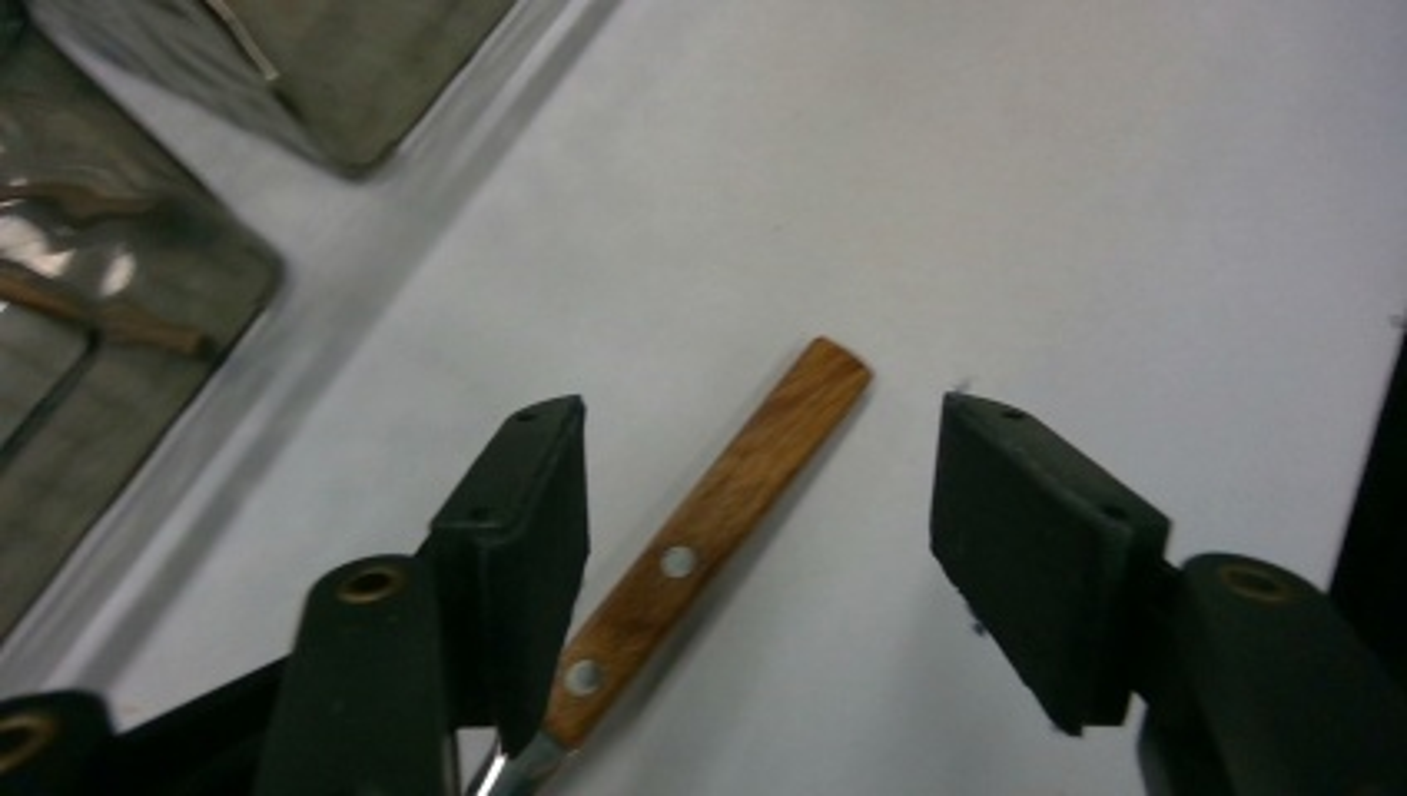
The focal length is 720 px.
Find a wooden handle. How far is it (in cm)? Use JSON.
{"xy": [814, 396], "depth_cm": 15.7}
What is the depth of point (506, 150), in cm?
18.9
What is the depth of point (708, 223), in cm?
18.1
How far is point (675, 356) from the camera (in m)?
0.17
